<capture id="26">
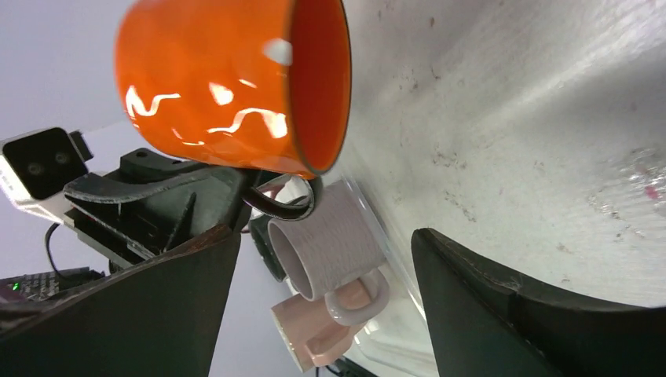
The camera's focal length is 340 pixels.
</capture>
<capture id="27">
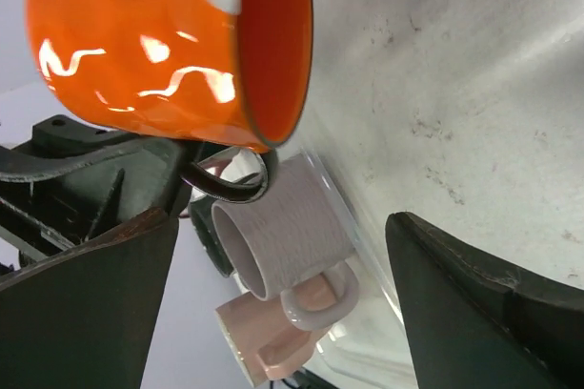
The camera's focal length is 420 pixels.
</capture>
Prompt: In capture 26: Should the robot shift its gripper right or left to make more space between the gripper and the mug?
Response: right

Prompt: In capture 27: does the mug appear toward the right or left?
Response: left

